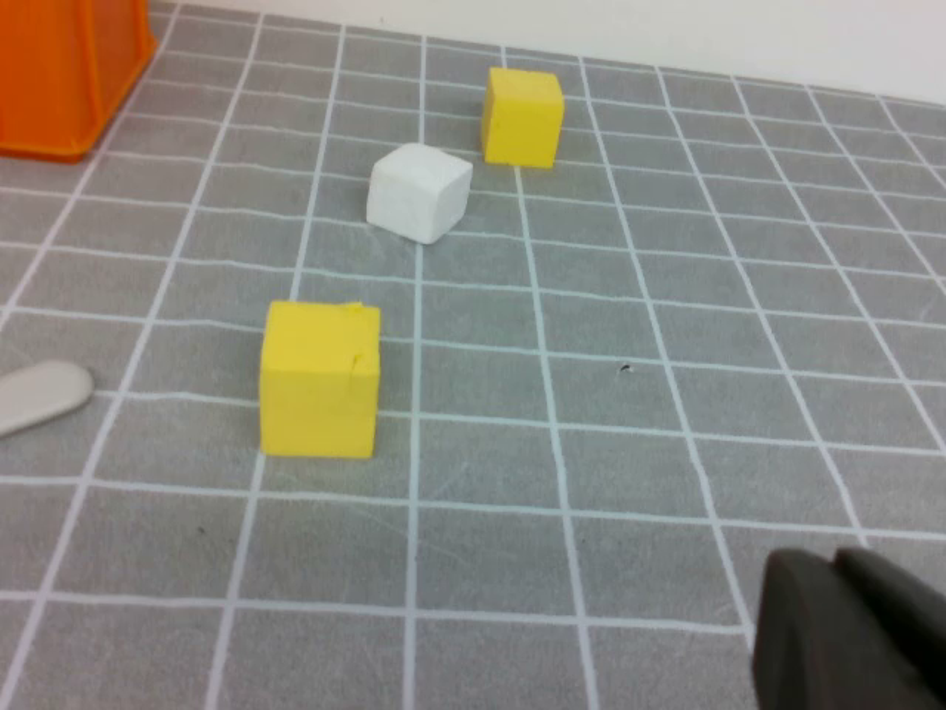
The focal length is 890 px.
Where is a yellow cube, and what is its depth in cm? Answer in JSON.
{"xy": [320, 369], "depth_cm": 26.1}
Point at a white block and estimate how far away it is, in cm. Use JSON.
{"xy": [419, 193], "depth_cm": 36.8}
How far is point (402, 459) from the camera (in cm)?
28.7
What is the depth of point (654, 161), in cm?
47.2
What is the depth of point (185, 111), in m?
0.439
